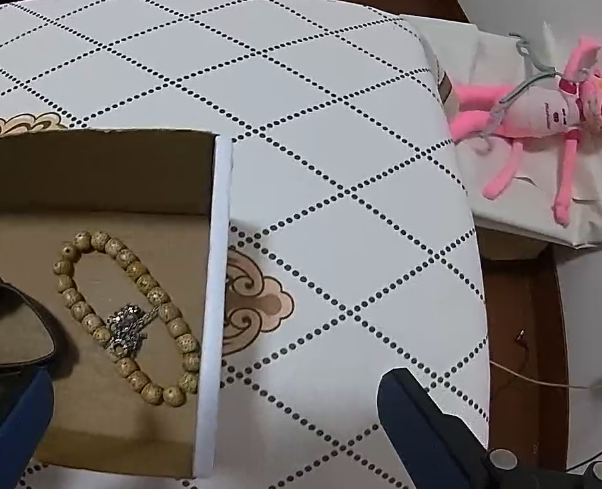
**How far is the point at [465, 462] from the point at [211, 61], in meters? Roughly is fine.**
0.25 m

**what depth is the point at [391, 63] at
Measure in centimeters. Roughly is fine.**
28 cm

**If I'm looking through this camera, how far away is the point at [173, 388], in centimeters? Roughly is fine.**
17 cm

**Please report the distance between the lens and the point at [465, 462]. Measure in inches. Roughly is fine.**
3 in

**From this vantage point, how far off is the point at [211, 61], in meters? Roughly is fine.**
0.25 m

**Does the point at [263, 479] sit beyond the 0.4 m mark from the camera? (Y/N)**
N

